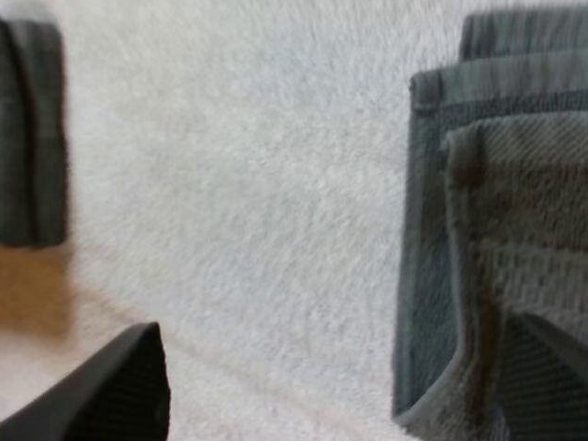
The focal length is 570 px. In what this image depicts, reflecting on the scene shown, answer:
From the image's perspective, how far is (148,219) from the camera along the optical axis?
33.7cm

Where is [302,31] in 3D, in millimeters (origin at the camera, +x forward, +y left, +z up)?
(262, -4, 86)

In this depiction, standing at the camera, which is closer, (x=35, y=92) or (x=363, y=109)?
(x=363, y=109)

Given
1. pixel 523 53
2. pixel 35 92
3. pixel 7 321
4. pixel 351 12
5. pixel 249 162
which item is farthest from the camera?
pixel 7 321

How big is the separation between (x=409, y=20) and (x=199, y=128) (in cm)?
12.5

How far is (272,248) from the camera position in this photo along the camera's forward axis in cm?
28.9

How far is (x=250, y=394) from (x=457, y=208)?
6.26 inches

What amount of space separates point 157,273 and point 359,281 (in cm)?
13.4

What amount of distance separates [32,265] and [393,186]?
28.3 centimetres

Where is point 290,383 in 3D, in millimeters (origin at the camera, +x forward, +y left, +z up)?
(292, 2, -84)

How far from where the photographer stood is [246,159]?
291 millimetres

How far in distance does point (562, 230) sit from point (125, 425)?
6.59 inches

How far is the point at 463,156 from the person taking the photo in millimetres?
214

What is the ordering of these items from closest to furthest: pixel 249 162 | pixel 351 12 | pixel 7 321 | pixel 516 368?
1. pixel 516 368
2. pixel 351 12
3. pixel 249 162
4. pixel 7 321

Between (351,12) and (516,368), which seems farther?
(351,12)

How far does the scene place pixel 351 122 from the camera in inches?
10.02

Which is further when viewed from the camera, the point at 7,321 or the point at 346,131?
the point at 7,321

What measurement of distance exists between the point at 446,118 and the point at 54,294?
0.300m

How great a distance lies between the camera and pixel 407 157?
24.2 centimetres

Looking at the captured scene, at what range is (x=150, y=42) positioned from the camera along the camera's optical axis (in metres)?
0.316

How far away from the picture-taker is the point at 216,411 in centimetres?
32.3

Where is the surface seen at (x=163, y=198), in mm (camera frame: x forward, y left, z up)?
(328, 75, 13)

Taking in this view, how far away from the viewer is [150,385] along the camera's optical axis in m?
0.103
